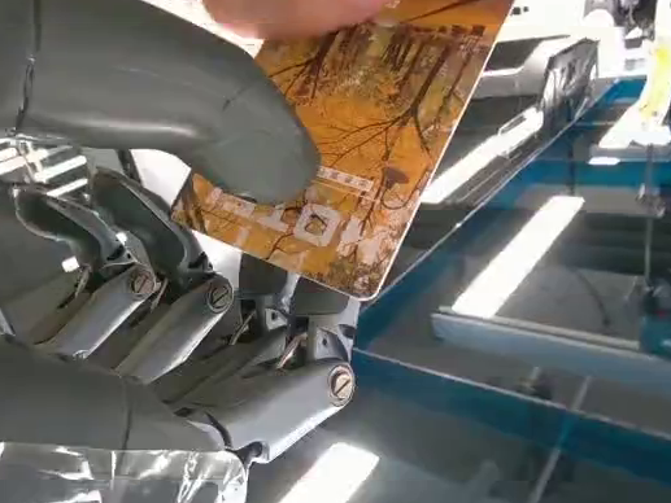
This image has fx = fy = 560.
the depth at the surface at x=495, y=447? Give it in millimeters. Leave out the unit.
2080
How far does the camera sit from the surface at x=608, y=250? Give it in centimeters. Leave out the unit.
292.8
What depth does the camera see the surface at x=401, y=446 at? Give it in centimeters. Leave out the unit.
215.4
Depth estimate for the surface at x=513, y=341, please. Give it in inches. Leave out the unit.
90.4
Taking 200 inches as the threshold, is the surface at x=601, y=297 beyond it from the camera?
No.
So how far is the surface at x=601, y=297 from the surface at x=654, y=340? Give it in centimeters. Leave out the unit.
74.2
